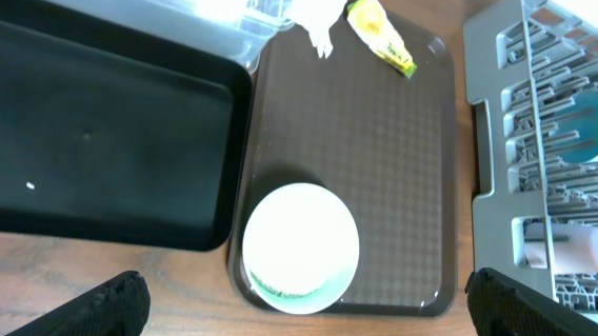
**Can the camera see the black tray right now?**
Yes.

